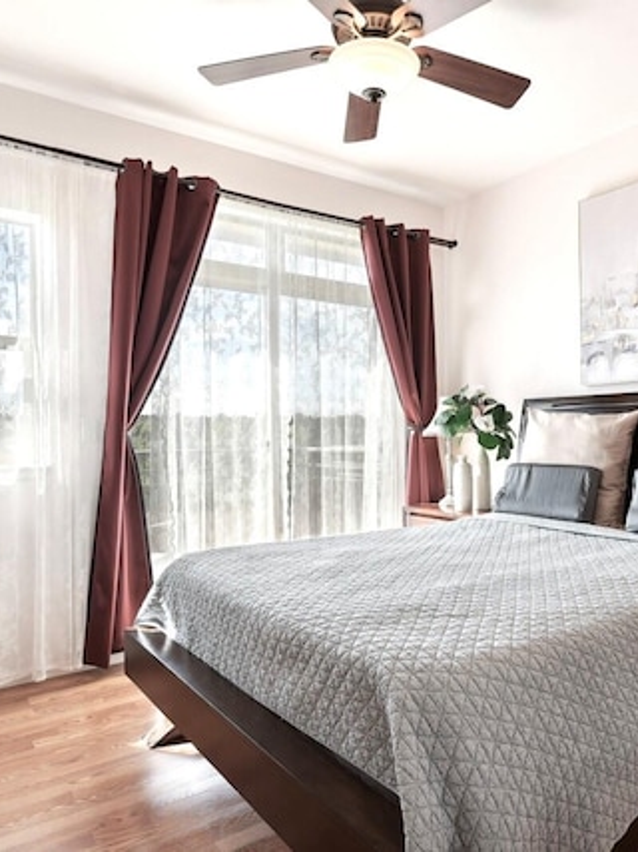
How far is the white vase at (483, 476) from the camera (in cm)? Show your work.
Edges: (481, 448), (482, 513)
Physical size ~ 38.9 cm
Apparent size = sqrt((482 - 481)**2 + (513 - 448)**2) = 65 px
Focal length ~ 640 px
Distance from the camera = focal length * physical size / apparent size = 640 * 38.9 / 65 = 383.0 cm
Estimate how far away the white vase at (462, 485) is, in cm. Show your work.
Edges: (461, 455), (462, 514)
Physical size ~ 35.0 cm
Apparent size = sqrt((462 - 461)**2 + (514 - 455)**2) = 59 px
Distance from the camera = focal length * physical size / apparent size = 640 * 35.0 / 59 = 379.7 cm
